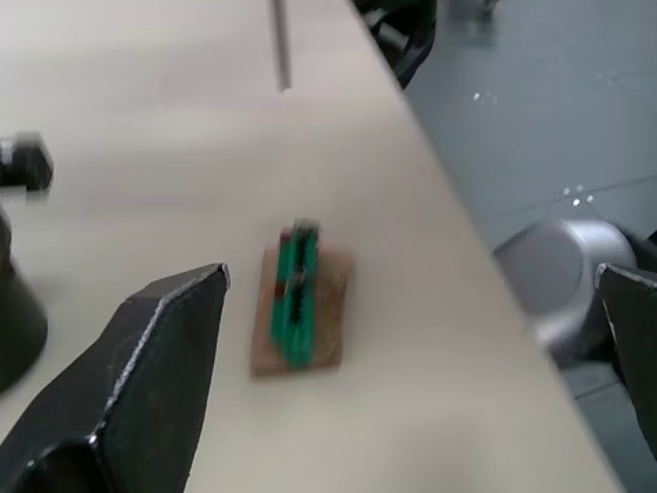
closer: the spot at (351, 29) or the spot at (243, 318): The spot at (243, 318).
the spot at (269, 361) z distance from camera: 6 in.
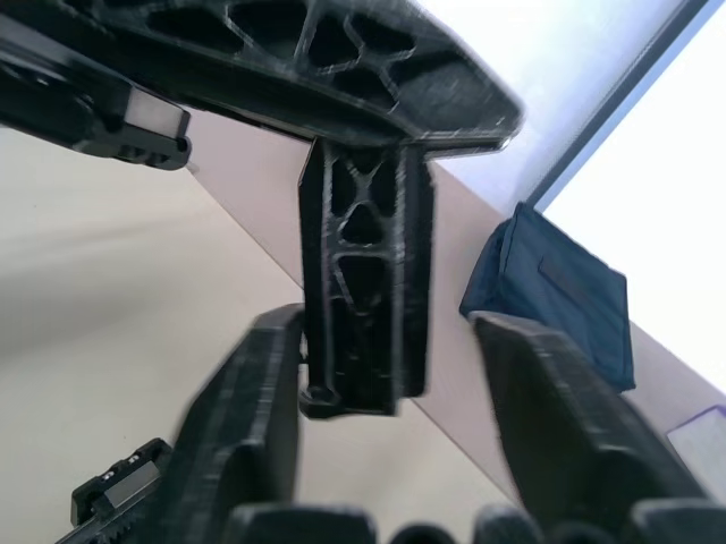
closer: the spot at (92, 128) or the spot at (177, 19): The spot at (177, 19).
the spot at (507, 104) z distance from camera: 3 in.
